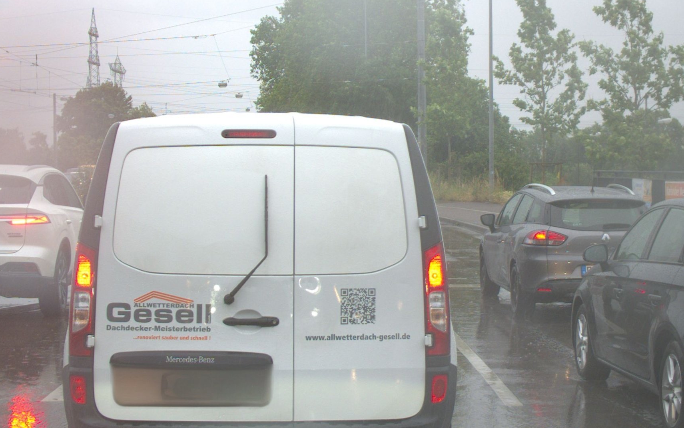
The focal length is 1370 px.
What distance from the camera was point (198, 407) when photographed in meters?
5.74

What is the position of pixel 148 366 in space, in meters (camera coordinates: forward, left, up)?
(5.83, 0.82, -0.64)

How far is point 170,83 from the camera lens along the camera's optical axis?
572 centimetres

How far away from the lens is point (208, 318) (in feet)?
18.9

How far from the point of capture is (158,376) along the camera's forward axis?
5.76 meters

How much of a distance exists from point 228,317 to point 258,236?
36 centimetres

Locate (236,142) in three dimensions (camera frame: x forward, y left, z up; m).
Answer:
(5.84, 0.45, 0.30)

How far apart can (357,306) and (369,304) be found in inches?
2.1

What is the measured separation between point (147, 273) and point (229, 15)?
1136 millimetres

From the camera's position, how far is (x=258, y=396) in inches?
225

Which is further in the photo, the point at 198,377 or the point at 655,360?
the point at 655,360

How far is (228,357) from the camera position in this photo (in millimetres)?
5773

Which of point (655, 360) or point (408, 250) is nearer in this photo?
point (408, 250)

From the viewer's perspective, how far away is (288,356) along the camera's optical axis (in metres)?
5.77

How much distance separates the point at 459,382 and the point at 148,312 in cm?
135

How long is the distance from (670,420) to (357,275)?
2.76 meters

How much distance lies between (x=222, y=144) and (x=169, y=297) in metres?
0.68

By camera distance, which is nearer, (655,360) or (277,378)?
(277,378)

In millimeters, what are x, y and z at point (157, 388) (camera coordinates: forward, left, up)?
(5729, 771, -724)

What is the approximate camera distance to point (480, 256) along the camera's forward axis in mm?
5855

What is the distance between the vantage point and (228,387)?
226 inches
